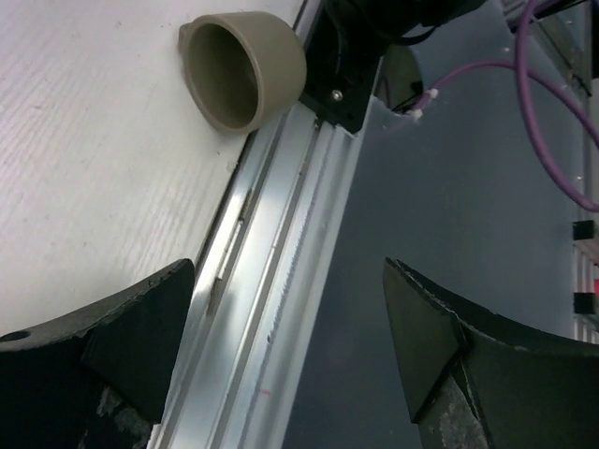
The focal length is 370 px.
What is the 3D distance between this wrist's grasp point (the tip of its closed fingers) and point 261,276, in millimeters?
97

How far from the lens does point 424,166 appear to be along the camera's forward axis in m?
0.37

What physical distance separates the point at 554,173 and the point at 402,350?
20.8cm

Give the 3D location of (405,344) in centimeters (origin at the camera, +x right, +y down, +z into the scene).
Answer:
(3.3, 3.9, 12.1)

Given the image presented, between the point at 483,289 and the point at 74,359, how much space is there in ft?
1.32

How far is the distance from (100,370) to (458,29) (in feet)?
1.74

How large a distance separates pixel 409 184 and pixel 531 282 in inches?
9.64

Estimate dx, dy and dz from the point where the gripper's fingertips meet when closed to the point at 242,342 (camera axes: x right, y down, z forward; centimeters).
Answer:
(-3.1, 4.8, 7.9)

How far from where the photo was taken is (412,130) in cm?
36.7

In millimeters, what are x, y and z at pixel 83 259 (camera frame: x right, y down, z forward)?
(-115, 17, 187)

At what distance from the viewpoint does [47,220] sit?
0.592 ft

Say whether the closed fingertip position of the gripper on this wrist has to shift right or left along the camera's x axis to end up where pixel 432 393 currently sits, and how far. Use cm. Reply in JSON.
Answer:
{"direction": "right", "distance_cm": 4.2}

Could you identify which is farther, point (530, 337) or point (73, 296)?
point (73, 296)

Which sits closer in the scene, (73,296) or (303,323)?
(73,296)

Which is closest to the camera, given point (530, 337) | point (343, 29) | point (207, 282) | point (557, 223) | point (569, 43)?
point (530, 337)

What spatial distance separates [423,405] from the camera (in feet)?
0.34

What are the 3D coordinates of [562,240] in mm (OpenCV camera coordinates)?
(386, 20, 541)

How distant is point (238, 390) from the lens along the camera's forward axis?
220 millimetres

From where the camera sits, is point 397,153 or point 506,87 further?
point 506,87

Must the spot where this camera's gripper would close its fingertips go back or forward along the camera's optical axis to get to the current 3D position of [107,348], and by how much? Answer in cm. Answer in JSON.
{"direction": "back", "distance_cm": 6.2}

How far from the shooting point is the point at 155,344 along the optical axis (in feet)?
0.38

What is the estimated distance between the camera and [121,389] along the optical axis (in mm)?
93

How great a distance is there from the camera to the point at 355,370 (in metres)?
0.28

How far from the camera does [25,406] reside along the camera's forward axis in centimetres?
6.1

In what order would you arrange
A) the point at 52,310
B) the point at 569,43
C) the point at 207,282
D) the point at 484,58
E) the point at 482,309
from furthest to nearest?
1. the point at 569,43
2. the point at 484,58
3. the point at 207,282
4. the point at 52,310
5. the point at 482,309

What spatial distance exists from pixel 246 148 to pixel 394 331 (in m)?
0.17

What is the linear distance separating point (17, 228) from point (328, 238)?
0.620 ft
